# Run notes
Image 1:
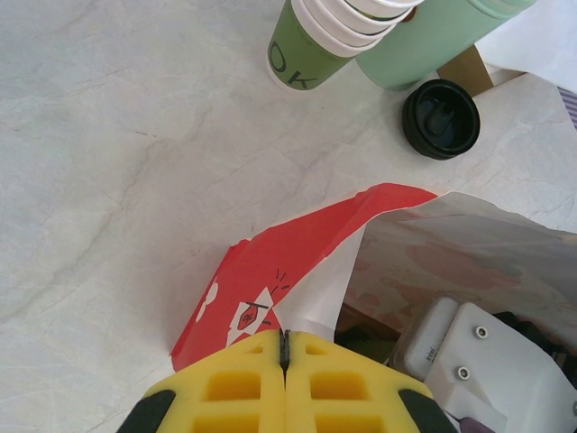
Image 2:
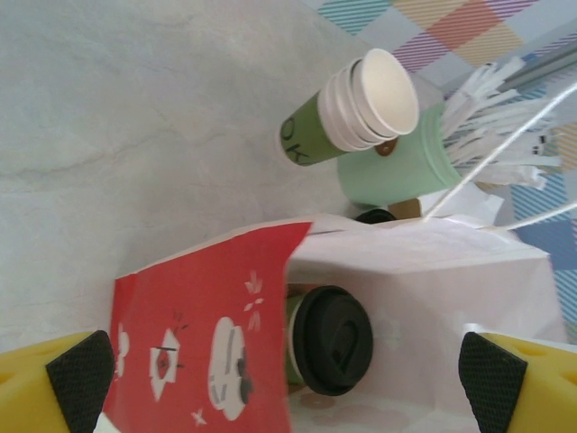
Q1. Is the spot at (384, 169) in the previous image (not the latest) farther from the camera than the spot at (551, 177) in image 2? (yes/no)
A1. No.

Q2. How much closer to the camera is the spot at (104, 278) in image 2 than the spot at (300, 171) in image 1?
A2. 2.2 inches.

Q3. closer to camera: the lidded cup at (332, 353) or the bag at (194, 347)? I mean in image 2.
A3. The bag.

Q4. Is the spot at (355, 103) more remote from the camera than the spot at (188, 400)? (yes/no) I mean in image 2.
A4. Yes.

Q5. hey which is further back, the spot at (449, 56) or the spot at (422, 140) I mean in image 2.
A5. The spot at (449, 56).

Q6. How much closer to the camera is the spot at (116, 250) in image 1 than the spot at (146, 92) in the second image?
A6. 2.7 inches.

